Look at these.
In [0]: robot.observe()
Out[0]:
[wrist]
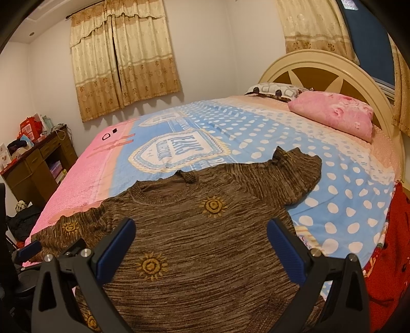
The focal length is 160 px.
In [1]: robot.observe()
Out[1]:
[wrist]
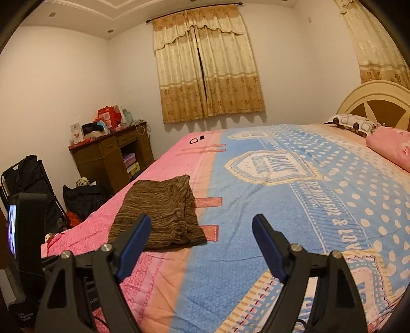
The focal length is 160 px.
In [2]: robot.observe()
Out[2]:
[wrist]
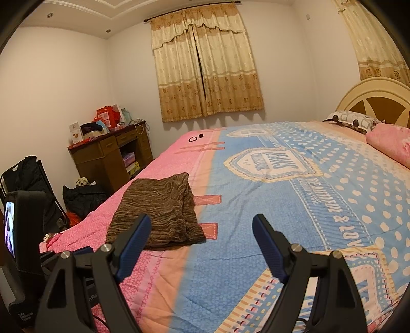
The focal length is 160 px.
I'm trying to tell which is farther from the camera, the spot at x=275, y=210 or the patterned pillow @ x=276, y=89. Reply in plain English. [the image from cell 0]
Looks like the patterned pillow @ x=276, y=89.

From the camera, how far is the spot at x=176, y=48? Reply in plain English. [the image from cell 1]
Its depth is about 68.7 in.

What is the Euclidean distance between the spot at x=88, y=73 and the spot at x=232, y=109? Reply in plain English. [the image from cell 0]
About 77.7 in apart.

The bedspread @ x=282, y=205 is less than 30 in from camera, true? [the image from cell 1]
yes

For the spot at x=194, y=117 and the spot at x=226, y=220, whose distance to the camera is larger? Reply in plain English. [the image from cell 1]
Looks like the spot at x=194, y=117.

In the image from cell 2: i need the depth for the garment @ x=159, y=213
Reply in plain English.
It's roughly 12.7 in from the lens.

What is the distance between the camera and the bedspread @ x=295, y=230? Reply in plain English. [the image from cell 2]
Close to 9.7 in.

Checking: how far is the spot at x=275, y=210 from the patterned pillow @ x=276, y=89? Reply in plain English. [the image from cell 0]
About 49.6 in apart.

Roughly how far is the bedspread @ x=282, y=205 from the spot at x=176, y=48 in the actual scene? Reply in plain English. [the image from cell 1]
About 96.7 in, straight-line.

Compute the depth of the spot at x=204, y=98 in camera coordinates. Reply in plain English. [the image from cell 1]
78.9 in, roughly.

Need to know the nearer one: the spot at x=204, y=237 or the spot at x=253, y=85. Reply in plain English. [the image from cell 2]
Going with the spot at x=204, y=237.

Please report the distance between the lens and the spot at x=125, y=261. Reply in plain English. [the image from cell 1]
2.7 in.

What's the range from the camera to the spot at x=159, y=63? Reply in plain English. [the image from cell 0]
64.3 in or so.

